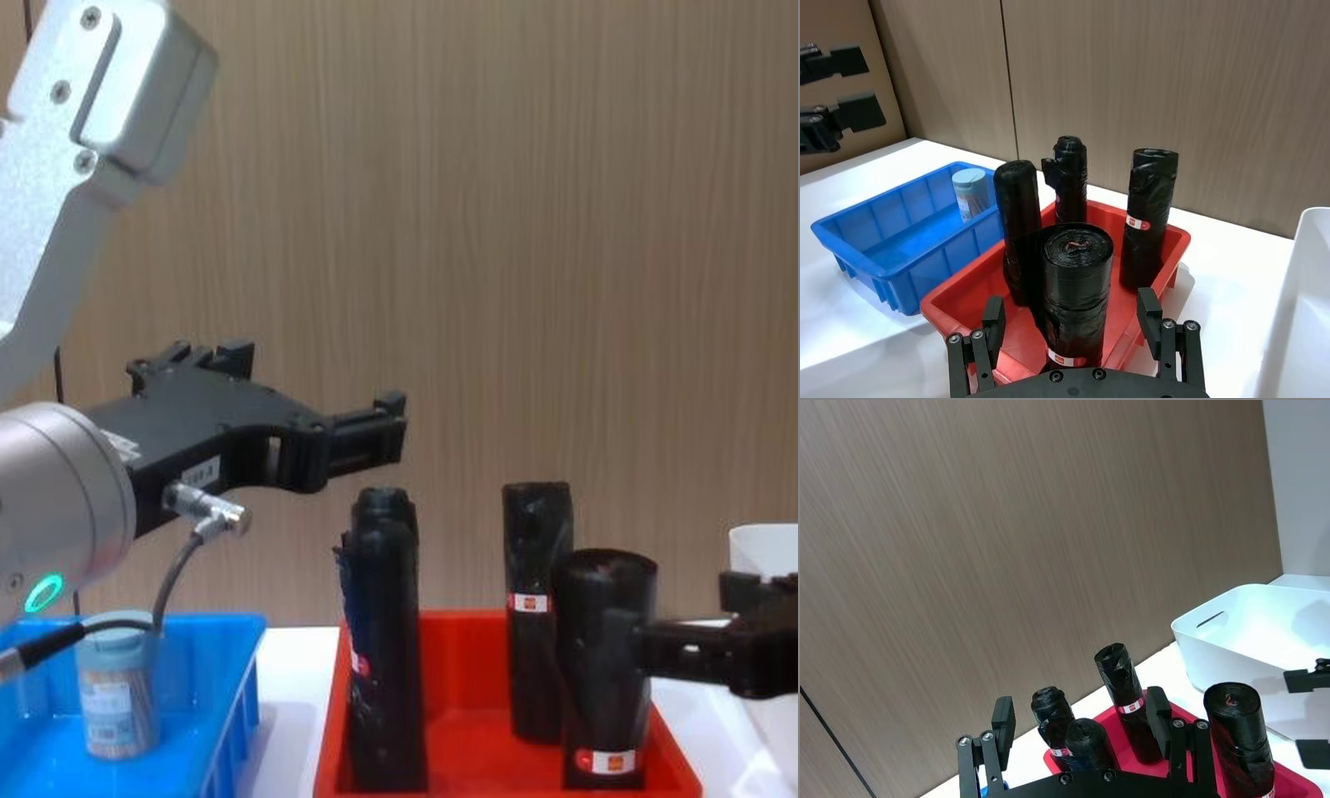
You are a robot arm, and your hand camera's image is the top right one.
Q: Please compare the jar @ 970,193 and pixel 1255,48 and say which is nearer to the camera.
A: Pretty sure it's pixel 1255,48.
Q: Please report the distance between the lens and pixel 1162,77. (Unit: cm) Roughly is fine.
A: Depth: 47 centimeters.
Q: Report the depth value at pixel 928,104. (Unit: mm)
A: Somewhere near 797 millimeters.
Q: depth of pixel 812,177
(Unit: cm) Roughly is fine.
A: 70 centimeters or so.
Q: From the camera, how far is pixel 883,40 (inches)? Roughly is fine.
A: I'd say 31 inches.
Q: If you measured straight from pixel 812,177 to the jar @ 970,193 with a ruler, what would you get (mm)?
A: I get 469 millimeters.
